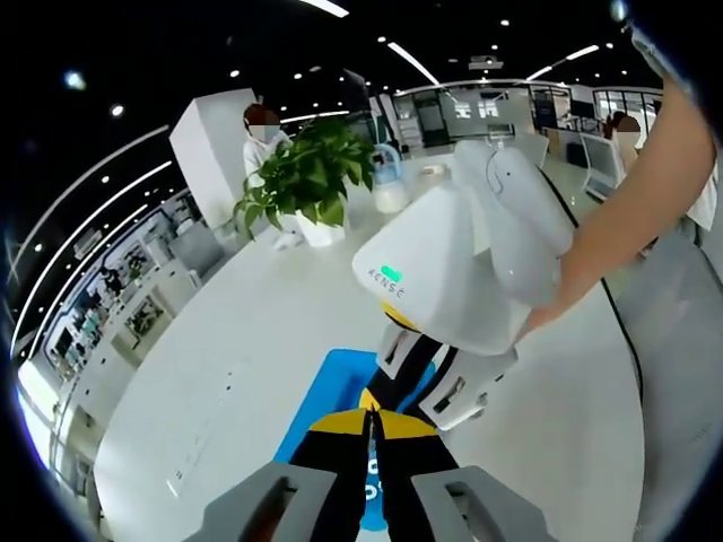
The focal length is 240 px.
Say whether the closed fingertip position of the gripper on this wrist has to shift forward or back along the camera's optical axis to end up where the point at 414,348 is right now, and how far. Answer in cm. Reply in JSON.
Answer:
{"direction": "forward", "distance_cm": 3.6}

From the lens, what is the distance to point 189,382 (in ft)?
1.217

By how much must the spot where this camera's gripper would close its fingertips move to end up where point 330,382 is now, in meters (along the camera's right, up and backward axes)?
(-0.055, -0.044, -0.142)

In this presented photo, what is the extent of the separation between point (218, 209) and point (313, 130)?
2884mm

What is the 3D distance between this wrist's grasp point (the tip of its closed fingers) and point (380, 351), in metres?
0.061

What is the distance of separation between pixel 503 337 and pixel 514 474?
0.187m

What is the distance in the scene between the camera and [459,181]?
0.070 m

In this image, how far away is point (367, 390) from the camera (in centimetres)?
17.5

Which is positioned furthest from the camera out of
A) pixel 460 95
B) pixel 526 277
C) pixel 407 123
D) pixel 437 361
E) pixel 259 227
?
pixel 407 123

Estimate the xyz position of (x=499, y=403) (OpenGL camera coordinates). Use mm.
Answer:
(132, -118, -210)

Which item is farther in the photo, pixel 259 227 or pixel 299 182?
pixel 259 227

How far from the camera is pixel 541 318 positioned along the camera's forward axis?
114 millimetres

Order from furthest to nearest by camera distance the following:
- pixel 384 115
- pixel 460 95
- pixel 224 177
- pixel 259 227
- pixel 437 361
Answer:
1. pixel 460 95
2. pixel 224 177
3. pixel 259 227
4. pixel 384 115
5. pixel 437 361

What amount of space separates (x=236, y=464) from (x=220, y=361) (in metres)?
0.232

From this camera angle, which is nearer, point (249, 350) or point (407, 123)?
point (249, 350)

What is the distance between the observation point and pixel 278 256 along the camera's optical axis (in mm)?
703

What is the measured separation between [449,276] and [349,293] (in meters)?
0.379

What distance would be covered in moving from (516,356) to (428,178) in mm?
483

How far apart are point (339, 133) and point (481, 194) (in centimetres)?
57.2

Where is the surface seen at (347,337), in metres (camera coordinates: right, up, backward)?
(-0.043, -0.067, -0.357)

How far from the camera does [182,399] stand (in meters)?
0.335

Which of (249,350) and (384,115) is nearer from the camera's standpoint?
(249,350)

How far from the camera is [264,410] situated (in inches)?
11.26

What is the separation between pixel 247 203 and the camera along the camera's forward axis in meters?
0.506

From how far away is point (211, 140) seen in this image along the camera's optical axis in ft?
6.195

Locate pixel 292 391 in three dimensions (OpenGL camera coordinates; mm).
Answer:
(-118, -139, -303)

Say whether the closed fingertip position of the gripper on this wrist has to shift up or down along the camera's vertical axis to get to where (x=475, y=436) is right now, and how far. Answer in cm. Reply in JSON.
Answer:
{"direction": "down", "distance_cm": 8.5}
